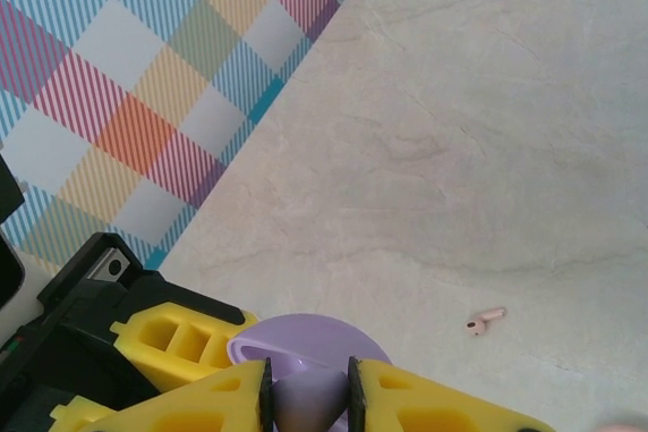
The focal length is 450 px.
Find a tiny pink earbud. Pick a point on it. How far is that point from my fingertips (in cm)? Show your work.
Where the fingertips would meet: pixel (309, 384), depth ≈ 9.3 cm
Tiny pink earbud: pixel (475, 325), depth ≈ 34.6 cm
Ahead = object depth - fingertip depth = 34.6 - 9.3 = 25.3 cm
Right of the fingertips ≈ 13.3 cm
Down from the fingertips ≈ 5.0 cm
Distance = sqrt(ahead^2 + right^2 + down^2) = sqrt(25.3^2 + 13.3^2 + 5.0^2) = 29.0 cm
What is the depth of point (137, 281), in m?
0.15
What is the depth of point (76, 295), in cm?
14.4
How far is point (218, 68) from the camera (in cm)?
68.5
